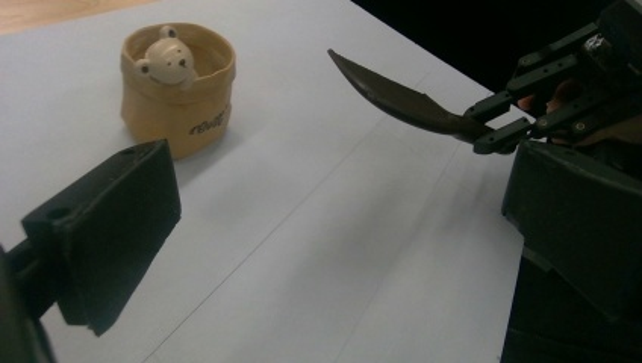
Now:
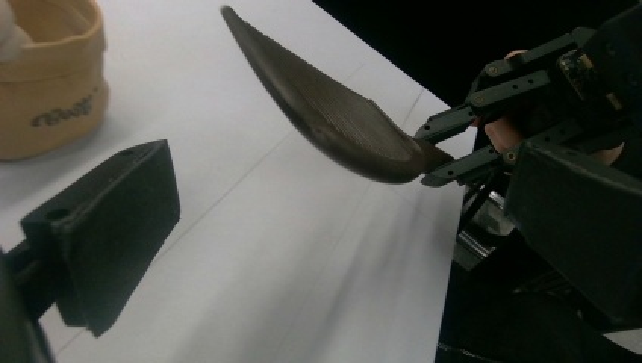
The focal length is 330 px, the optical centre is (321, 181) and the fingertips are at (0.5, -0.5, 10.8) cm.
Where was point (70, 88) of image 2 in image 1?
[213, 106]
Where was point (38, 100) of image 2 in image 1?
[196, 116]
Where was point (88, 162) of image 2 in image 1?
[218, 161]
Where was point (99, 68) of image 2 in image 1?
[229, 92]
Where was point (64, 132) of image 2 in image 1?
[206, 138]
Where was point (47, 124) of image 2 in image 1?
[198, 133]
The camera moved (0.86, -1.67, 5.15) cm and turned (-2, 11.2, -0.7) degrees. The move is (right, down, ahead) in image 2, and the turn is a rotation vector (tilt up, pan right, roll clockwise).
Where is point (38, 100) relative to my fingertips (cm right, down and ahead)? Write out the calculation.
Match in image 1: (196, 116)
Lens distortion: small
Without the rotation = (196, 116) rotated by (2, -11.2, 0.7) degrees = (115, 94)
Shift in x = 115 - 38 = 77 px
Pixels from centre = 115 - 321 = -206 px
Depth = (focal length · move right - pixels from centre · move ahead) / shift = (330 · 0.86 - (-206) · 5.15) / 77 = (283.8 - (-1060.9)) / 77 = 1344.7 / 77 = 17.5 cm
Right of the camera ≈ -15.2 cm
Down from the camera ≈ -4.3 cm
From the fingertips = (right, down, depth) - fingertips = (-15.2, -4.3, 17.5) - (0.5, -0.5, 10.8) = (-15.7, -3.8, 6.7) cm
Between the fingers? no
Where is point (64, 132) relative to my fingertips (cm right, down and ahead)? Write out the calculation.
Match in image 1: (206, 138)
Lens distortion: small
Without the rotation = (206, 138) rotated by (2, -11.2, 0.7) degrees = (127, 120)
Shift in x = 127 - 64 = 63 px
Pixels from centre = 127 - 321 = -194 px
Depth = (focal length · move right - pixels from centre · move ahead) / shift = (330 · 0.86 - (-194) · 5.15) / 63 = (283.8 - (-999.1)) / 63 = 1282.9 / 63 = 20.4 cm
Right of the camera ≈ -16.1 cm
Down from the camera ≈ -3.1 cm
From the fingertips = (right, down, depth) - fingertips = (-16.1, -3.1, 20.4) - (0.5, -0.5, 10.8) = (-16.6, -2.6, 9.6) cm
Between the fingers? no
